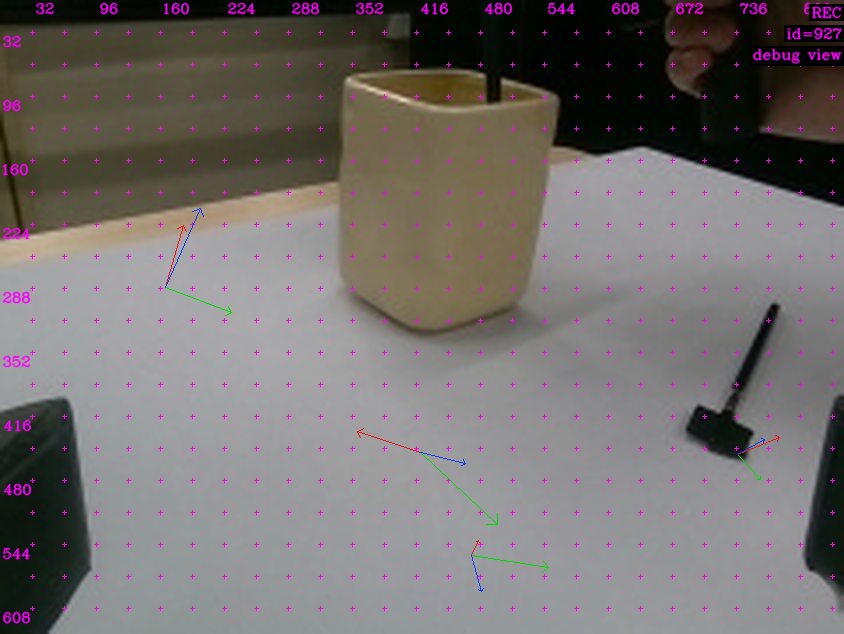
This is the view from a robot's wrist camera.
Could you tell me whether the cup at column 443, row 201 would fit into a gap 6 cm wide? No
